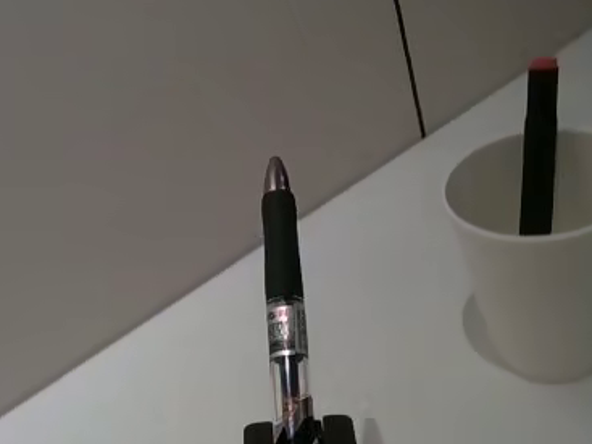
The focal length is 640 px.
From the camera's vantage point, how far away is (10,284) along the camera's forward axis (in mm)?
412

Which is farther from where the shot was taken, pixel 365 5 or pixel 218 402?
pixel 365 5

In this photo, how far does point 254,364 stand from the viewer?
37.7 cm

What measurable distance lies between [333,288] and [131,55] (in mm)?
192

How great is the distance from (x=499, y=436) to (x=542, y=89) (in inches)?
6.40

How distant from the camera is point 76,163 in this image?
0.404m

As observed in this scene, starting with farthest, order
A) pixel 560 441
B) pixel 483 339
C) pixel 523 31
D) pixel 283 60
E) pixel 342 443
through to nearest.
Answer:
pixel 523 31
pixel 283 60
pixel 483 339
pixel 560 441
pixel 342 443

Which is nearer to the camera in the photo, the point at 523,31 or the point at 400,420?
the point at 400,420

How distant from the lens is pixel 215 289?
1.394 ft

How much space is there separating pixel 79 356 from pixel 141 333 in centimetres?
8.2

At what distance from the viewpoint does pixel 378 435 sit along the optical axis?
31.7 cm

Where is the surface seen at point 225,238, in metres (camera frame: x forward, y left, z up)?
(0.495, 0.056, -0.013)

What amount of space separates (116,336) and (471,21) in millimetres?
388

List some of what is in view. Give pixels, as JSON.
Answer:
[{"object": "pen", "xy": [284, 304]}]

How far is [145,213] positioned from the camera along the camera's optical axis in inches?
17.62

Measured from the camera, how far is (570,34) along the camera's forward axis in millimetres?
619

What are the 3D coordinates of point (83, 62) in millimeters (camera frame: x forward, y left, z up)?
(379, 129, 96)

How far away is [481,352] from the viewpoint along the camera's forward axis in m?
0.339
